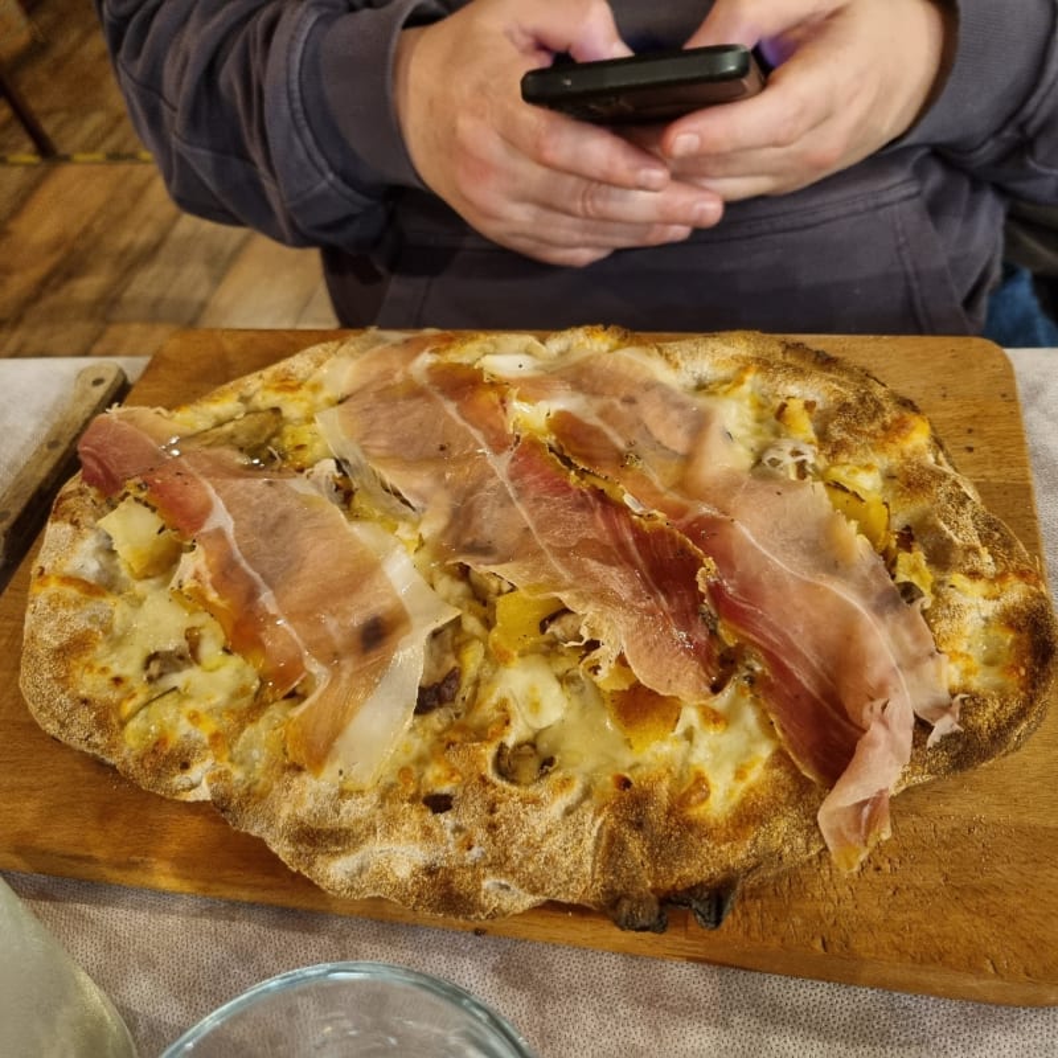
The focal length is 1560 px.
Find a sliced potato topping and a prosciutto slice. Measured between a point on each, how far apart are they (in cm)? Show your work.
Sliced potato topping: at (140, 538), depth: about 51.3 cm
Prosciutto slice: at (767, 579), depth: about 46.1 cm
Gap across the image: about 19.8 cm
Depth gap = 51.3 - 46.1 = 5.2 cm
Straight-line distance = sqrt(gap across the image^2 + depth gap^2) = sqrt(19.8^2 + 5.2^2) = 20.5 cm
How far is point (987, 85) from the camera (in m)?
0.564
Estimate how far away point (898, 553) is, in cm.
47.0
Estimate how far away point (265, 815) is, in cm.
46.0
